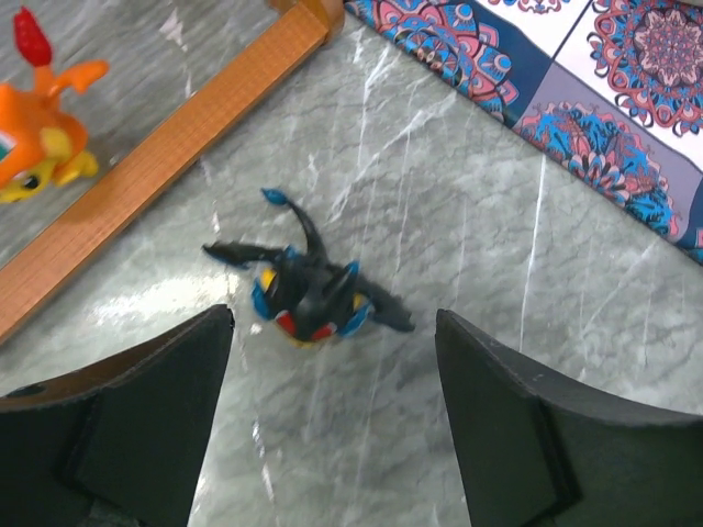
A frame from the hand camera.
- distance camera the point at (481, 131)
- Approx. 9.5 in.
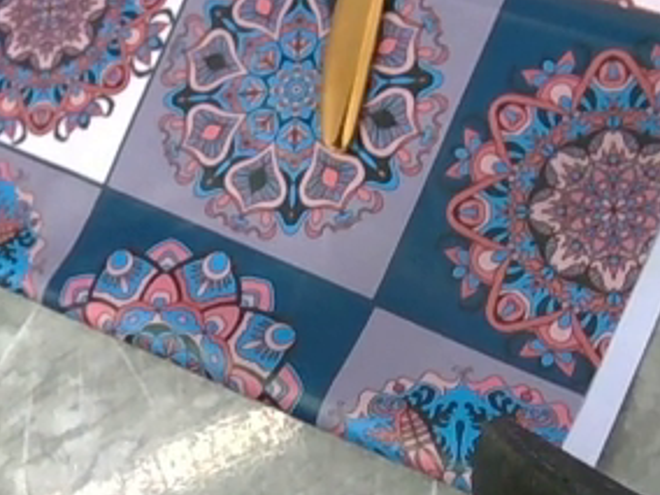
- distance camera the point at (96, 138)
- Approx. 13.9 in.
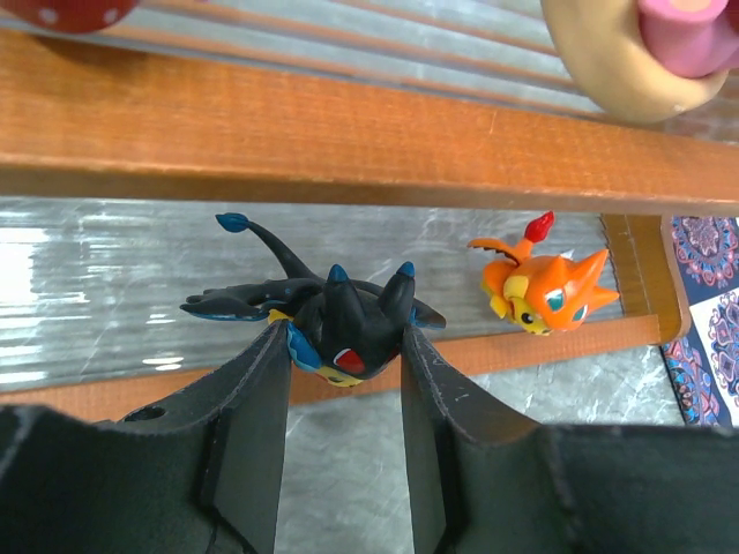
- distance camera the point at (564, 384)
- Approx. 11.5 in.
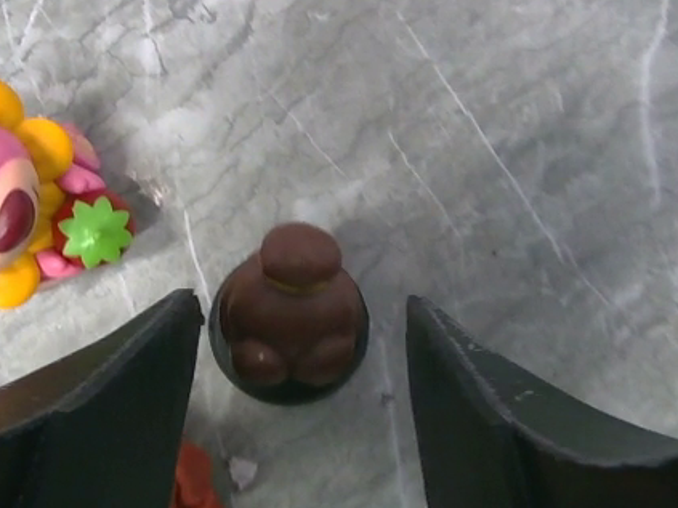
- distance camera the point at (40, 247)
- Approx. 6.2 in.
